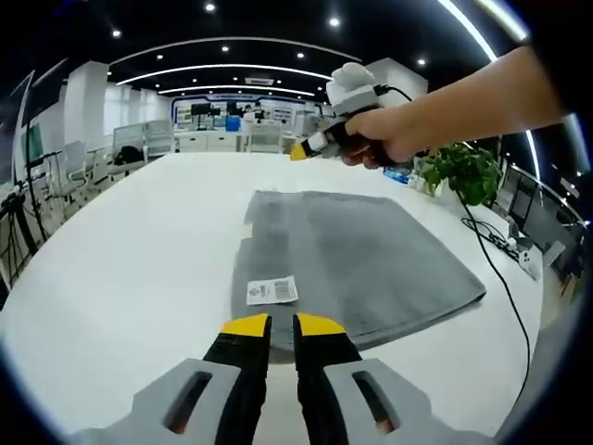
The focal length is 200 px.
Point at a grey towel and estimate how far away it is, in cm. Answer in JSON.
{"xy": [369, 269], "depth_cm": 24.1}
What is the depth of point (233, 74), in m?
4.340
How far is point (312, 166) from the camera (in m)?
0.803
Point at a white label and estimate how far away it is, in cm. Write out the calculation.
Position in the image: (281, 289)
Edge pixels: (246, 295), (296, 288)
Apparent size = √((296 − 246)² + (295 − 288)²) = 50 px
Real size ≈ 5.2 cm
Depth = focal length × real size ÷ apparent size = 200 × 5.2 ÷ 50 = 20.8 cm
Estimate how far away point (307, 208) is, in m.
0.388
